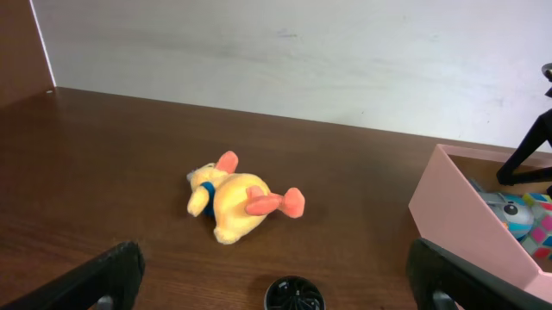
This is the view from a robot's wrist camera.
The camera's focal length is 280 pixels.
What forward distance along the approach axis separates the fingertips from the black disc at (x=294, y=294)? 0.09 meters
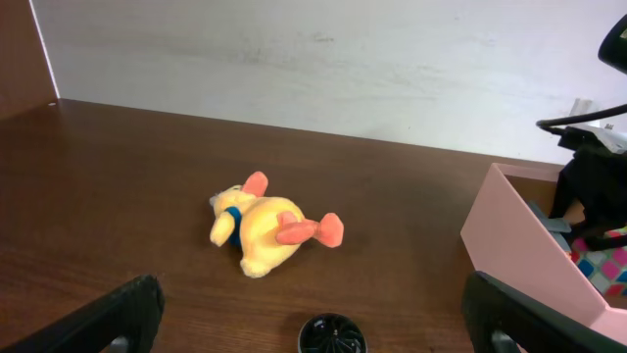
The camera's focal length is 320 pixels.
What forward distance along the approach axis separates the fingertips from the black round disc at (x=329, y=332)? 0.09 meters
